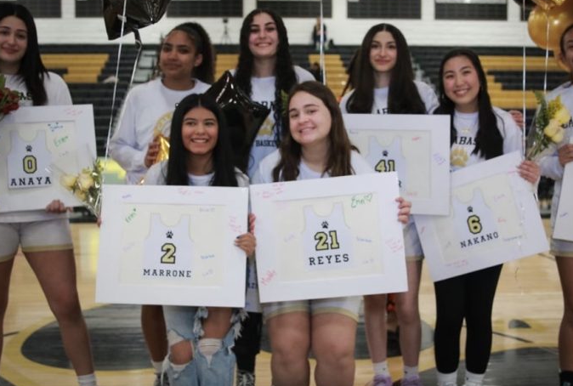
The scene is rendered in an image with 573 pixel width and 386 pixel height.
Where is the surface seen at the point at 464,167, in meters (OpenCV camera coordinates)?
(0.66, -0.09, 2.68)

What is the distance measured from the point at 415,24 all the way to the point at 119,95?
22.2ft

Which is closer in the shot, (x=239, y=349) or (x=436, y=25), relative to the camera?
(x=239, y=349)

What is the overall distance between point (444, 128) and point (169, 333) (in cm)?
122

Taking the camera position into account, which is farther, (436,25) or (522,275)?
(436,25)

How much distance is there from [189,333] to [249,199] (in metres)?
0.48

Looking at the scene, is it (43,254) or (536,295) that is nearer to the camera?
(43,254)

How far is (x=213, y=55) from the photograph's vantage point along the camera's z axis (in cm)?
308

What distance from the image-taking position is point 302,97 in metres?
2.48

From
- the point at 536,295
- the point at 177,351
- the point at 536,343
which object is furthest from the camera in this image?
the point at 536,295

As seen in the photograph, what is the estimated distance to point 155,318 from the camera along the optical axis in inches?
115

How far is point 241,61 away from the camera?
9.52 feet

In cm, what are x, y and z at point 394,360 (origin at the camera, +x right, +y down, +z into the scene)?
(53, 83, 358)

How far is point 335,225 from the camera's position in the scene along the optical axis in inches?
94.8

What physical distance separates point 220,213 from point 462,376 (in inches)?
62.6

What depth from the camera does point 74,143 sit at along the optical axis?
8.83 feet

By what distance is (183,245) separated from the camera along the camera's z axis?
2352 millimetres

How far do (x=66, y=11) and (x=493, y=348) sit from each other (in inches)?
571

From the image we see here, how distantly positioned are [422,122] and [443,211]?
1.11ft

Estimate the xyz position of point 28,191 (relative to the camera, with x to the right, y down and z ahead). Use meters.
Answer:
(-0.93, 0.00, 2.64)

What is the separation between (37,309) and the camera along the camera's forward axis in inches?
182

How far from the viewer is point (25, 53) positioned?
270cm

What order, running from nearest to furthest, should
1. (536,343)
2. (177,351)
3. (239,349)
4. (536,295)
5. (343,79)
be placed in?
(177,351)
(239,349)
(536,343)
(536,295)
(343,79)
